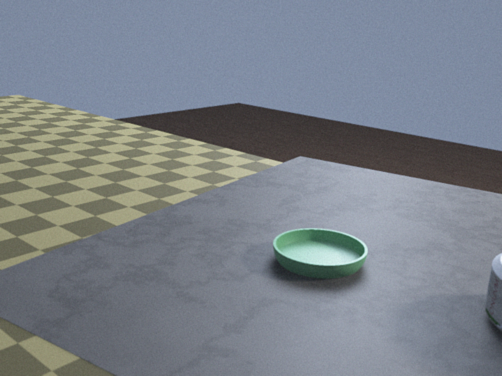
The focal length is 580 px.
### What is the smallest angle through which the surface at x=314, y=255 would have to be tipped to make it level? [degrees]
0 degrees.

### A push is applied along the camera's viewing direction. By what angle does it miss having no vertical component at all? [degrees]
17 degrees.

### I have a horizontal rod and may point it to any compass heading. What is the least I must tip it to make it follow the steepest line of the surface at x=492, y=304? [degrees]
90 degrees.

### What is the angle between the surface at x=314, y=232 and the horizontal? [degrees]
80 degrees.

